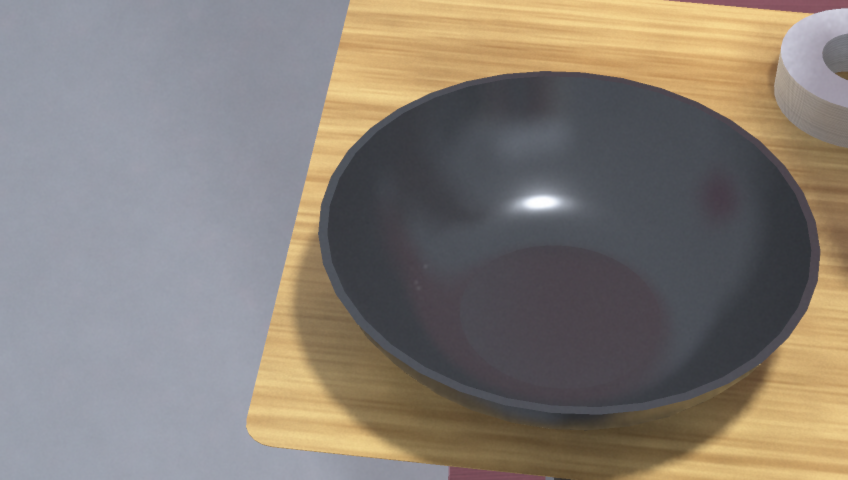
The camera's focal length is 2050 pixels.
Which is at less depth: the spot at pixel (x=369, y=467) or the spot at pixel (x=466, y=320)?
The spot at pixel (x=466, y=320)
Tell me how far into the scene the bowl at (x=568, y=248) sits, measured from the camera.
0.73 m
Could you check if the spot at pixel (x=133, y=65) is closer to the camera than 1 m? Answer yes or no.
No
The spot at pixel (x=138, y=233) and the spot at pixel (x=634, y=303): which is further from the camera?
The spot at pixel (x=138, y=233)
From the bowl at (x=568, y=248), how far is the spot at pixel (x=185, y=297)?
1.22 m
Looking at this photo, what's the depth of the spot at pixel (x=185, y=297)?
1.92 m
